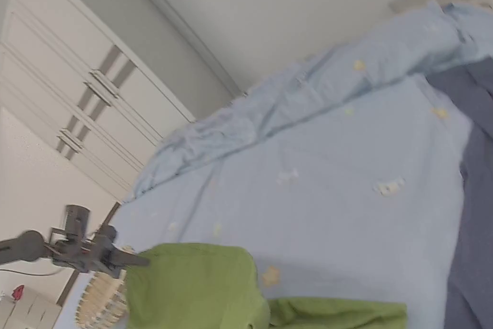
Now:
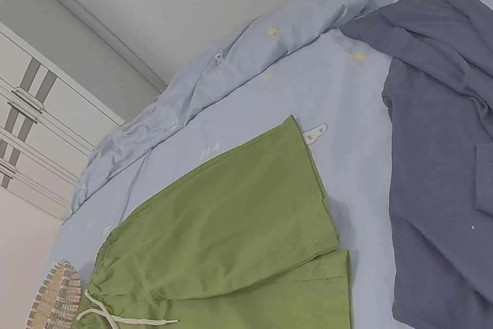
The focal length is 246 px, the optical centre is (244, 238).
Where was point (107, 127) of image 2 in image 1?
[178, 121]
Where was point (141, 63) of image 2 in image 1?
[217, 64]
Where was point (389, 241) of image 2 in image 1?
[441, 305]
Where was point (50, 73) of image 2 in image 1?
[129, 61]
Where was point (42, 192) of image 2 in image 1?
[104, 170]
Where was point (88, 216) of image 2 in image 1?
[151, 206]
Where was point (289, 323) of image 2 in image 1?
out of view
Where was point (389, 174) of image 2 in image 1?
[452, 244]
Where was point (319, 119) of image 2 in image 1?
[397, 172]
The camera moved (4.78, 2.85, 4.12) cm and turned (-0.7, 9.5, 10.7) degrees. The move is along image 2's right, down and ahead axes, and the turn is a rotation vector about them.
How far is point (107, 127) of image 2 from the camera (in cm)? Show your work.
Match in image 1: (178, 121)
Lens distortion: too large to triangulate
Depth by eye ≈ 128.2 cm
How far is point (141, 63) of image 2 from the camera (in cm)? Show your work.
Match in image 1: (217, 64)
Lens distortion: too large to triangulate
Depth by eye ≈ 137.6 cm
